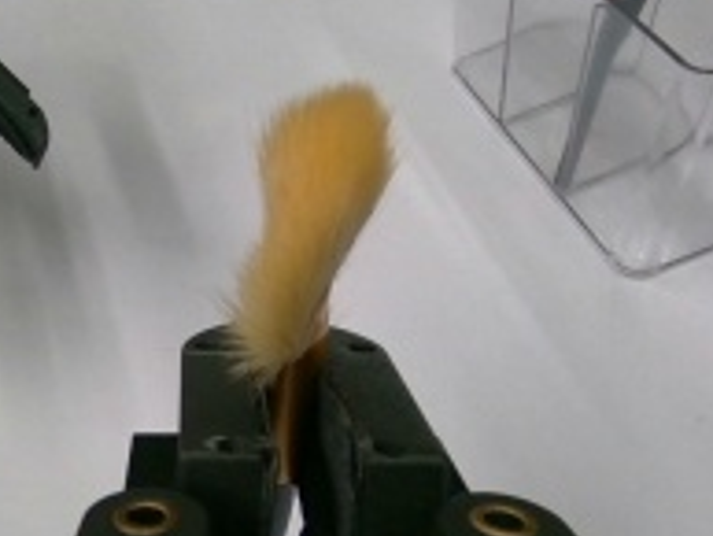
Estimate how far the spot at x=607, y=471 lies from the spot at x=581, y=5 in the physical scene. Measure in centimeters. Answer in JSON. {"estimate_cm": 13.5}
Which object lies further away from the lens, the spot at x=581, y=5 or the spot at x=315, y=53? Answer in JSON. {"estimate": "spot at x=315, y=53"}
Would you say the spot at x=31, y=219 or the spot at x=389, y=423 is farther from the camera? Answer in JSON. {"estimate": "spot at x=31, y=219"}
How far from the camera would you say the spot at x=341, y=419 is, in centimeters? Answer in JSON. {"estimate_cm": 8.2}
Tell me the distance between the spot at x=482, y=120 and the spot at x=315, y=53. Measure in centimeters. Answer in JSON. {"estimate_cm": 8.4}
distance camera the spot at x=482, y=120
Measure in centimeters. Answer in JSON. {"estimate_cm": 34.1}
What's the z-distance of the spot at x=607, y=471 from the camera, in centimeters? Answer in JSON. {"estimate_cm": 25.1}
